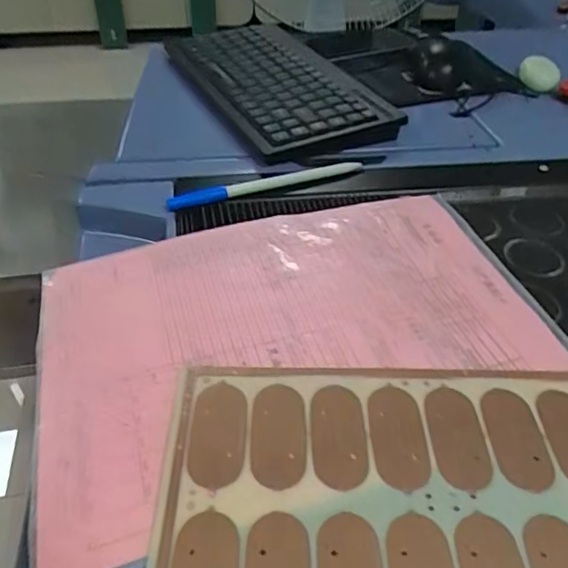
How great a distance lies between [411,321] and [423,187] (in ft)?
0.548

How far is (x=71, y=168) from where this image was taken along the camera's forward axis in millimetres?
1266

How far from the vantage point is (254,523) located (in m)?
0.230

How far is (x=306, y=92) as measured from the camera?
1.736 ft

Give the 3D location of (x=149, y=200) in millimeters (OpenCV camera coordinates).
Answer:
(-106, -66, 412)

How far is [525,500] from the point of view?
24.4cm

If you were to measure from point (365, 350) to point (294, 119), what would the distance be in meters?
0.250

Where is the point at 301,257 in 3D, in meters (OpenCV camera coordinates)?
(0.012, -0.018, 0.361)

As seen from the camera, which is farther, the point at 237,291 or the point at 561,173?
the point at 561,173

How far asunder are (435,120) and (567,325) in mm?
289

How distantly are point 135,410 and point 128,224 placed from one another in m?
0.180

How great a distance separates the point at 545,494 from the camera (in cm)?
24.6

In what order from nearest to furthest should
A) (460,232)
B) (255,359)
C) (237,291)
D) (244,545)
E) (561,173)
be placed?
(244,545)
(255,359)
(237,291)
(460,232)
(561,173)

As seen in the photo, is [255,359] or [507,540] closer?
[507,540]

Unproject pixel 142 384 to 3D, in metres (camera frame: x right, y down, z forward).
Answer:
(-0.077, 0.055, 0.285)

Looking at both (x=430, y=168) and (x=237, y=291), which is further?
(x=430, y=168)

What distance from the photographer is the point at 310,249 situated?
36.7cm

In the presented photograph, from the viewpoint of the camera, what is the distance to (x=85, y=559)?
22.3 centimetres

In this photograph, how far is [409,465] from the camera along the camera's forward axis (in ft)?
0.833

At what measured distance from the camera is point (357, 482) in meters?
0.246

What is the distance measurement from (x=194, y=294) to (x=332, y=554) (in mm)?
172

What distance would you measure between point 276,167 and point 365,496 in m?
0.297

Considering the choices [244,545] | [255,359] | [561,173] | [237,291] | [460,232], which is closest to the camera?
[244,545]
